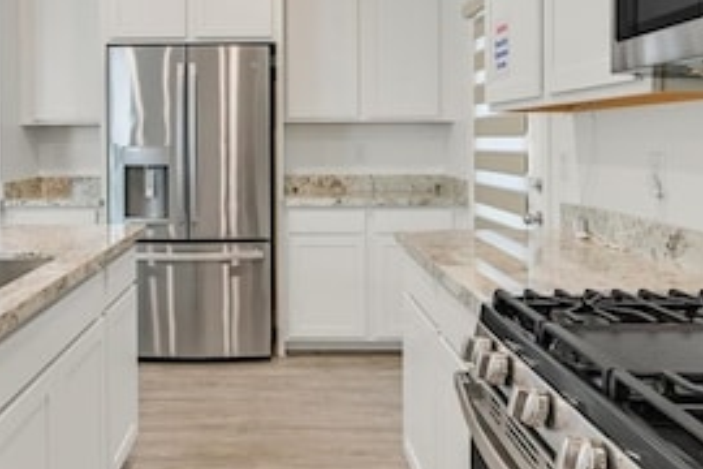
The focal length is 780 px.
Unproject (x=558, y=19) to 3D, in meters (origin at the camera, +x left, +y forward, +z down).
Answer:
(-0.52, 2.02, -0.56)

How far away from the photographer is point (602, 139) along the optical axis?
2.57 m

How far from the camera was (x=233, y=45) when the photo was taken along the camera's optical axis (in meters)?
4.32

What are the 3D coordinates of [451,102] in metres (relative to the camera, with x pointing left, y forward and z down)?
(-0.59, 4.72, -0.80)

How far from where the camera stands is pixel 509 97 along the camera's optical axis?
2.44 meters

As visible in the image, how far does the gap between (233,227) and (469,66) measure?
1594mm

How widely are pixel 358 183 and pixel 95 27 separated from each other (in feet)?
6.30

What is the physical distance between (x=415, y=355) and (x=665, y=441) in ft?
5.65

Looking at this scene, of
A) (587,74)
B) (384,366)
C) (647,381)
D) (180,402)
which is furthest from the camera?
(384,366)

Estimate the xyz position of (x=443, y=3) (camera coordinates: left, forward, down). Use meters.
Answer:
(-0.55, 4.67, -1.40)

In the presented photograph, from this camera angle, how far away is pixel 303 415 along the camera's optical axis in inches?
144

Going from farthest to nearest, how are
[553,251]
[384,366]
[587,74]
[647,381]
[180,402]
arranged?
1. [384,366]
2. [180,402]
3. [553,251]
4. [587,74]
5. [647,381]

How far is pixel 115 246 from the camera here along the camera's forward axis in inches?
101

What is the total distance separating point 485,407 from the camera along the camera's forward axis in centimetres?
143

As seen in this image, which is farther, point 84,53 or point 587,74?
point 84,53

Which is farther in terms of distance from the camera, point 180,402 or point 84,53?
point 84,53

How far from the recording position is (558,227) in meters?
2.93

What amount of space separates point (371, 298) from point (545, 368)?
3499 mm

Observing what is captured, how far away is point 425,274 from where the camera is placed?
2346mm

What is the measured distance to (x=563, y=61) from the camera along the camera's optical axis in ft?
6.58

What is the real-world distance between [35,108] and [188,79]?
1091mm

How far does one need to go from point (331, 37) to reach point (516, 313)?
3.50 m

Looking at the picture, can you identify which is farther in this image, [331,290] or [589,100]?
[331,290]
